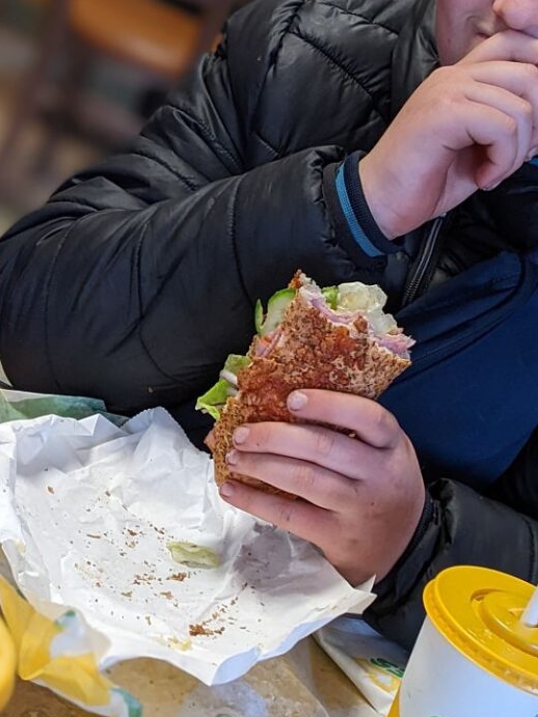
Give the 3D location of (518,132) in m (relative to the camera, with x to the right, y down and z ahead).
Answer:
(0.23, -0.21, 1.11)

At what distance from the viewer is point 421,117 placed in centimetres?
112

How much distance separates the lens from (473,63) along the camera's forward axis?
114 centimetres

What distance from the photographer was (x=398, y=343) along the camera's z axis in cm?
110

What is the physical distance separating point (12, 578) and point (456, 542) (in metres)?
0.45

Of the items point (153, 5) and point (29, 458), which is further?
point (153, 5)

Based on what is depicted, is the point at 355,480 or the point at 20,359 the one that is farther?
the point at 20,359

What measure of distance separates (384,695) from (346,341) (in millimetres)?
312

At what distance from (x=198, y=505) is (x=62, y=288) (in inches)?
12.6

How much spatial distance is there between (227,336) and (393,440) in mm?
236

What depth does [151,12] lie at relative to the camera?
4.71 m

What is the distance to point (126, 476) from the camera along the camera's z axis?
3.71 ft

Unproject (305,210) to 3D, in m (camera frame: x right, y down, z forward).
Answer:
(0.04, -0.14, 1.15)

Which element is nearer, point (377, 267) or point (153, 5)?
point (377, 267)

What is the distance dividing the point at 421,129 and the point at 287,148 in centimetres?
30

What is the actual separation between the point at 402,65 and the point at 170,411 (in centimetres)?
47

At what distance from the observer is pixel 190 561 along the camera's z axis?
1.06 m

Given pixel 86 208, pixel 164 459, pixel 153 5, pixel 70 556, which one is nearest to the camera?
pixel 70 556

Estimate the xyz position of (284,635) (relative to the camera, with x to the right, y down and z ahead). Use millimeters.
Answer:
(12, 227, 952)

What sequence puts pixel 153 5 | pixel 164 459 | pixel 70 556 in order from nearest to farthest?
pixel 70 556 → pixel 164 459 → pixel 153 5

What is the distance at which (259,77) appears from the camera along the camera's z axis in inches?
55.2

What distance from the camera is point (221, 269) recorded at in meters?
1.20

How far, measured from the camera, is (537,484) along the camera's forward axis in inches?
52.3
